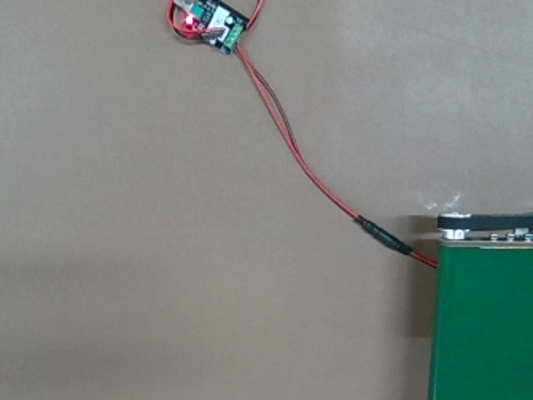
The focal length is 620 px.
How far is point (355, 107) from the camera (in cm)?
55.6
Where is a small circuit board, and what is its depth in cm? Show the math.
Pixel: (221, 23)
Edges: (190, 7), (238, 37)
Size in pixels = sqrt((238 - 190)^2 + (37 - 7)^2) = 57 px
Physical size: about 5.0 cm
Distance = focal length * physical size / size in pixels = 620 * 5.0 / 57 = 54.4 cm
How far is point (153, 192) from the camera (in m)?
0.582
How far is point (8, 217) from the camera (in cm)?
59.4
